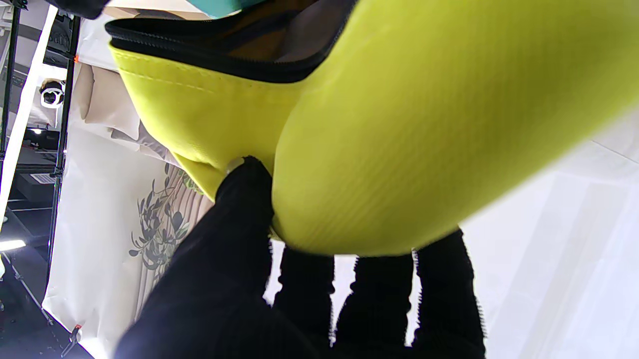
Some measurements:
The spot at 615,196 is at a depth of 404 mm.
The distance from the camera to the spot at 551,248 is 428 mm.
Between the spot at 123,246 and the spot at 511,216, the one lying at greater depth is the spot at 123,246.
Along the viewing axis, the spot at 181,204 lies beyond the spot at 554,285 by 328 mm.
In this image, the depth of the spot at 577,281 is roughly 416 mm.
